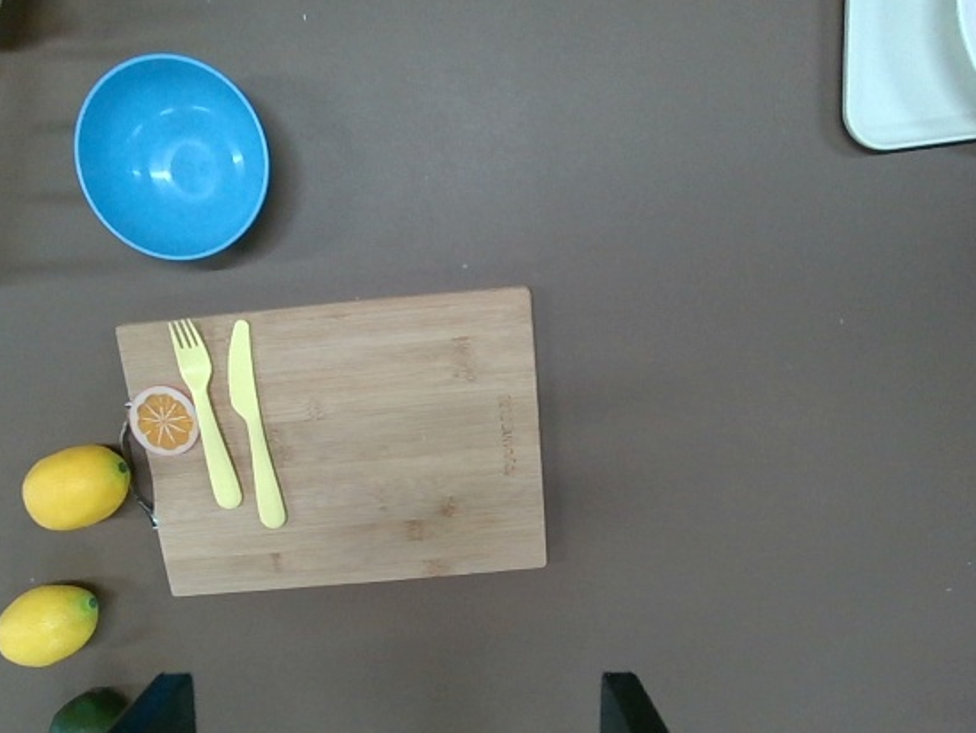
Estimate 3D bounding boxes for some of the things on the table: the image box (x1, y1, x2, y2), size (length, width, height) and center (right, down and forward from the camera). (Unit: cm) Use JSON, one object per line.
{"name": "blue bowl", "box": [75, 53, 270, 260], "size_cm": [13.2, 12.8, 5.0], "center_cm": [-22.4, -14.8, 50.4]}
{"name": "yellow lemon", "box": [21, 445, 132, 530], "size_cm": [7.7, 6.0, 5.6], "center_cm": [-32.6, 9.1, 53.4]}

